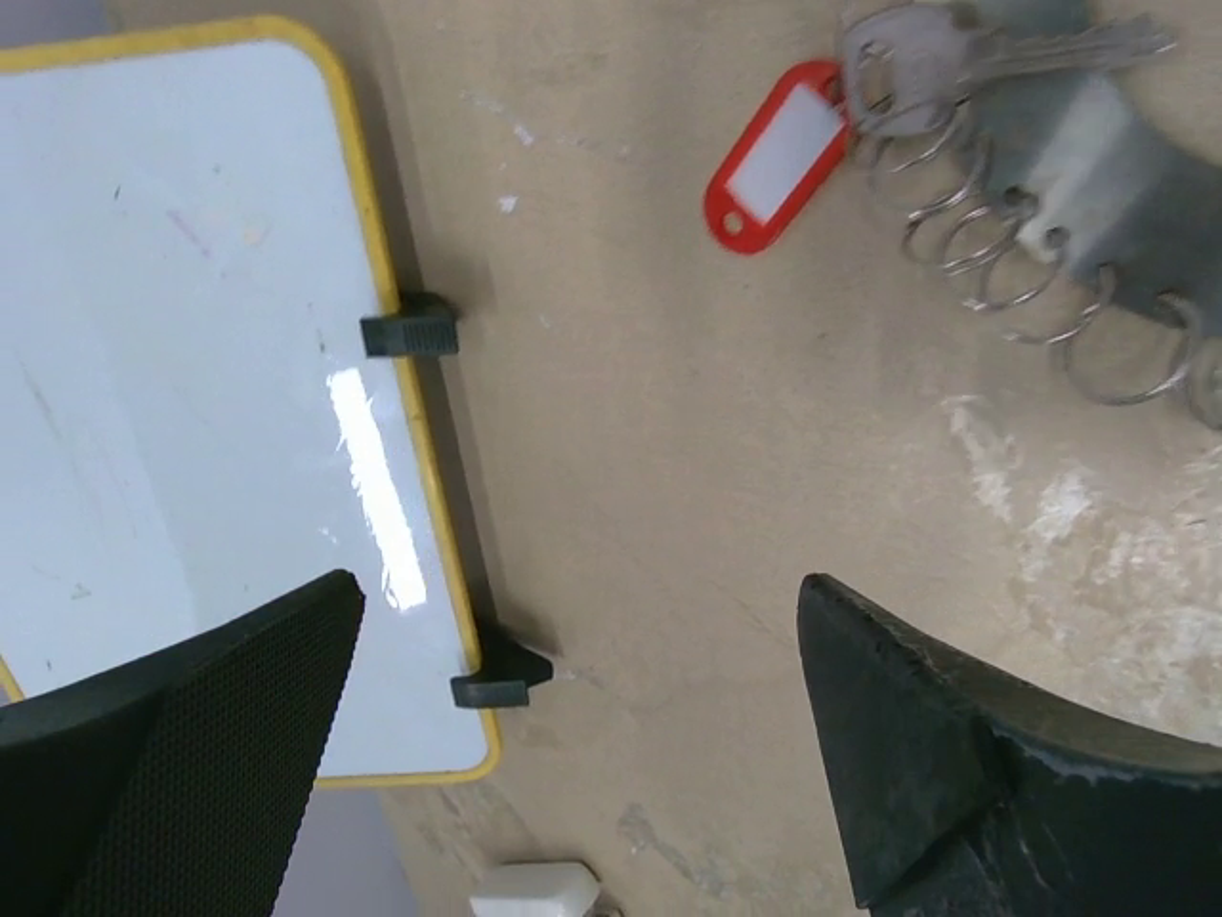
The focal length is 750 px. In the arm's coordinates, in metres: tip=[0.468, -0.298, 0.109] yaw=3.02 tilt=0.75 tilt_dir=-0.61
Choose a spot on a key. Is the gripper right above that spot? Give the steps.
Key: at (913, 65)
Going straight down, the gripper lands at: (781, 442)
Offset right in the picture: about 0.019 m
Offset up in the picture: about 0.093 m
Picture right, in the arm's axes = (cos(yaw), sin(yaw)) = (cos(3.02), sin(3.02)) = (-0.993, 0.121)
Picture up, in the arm's axes = (-sin(yaw), cos(yaw)) = (-0.121, -0.993)
Move = offset right * picture right + offset up * picture up = 0.019 * (-0.993, 0.121) + 0.093 * (-0.121, -0.993) = (-0.030, -0.090) m
Target = tip + move = (0.468, -0.298) + (-0.030, -0.090) = (0.438, -0.388) m
Distance to move = sqrt((-0.030)^2 + (-0.090)^2) = 0.095 m
Lined up (within 0.02 m)? 0.095 >= 0.02, so no
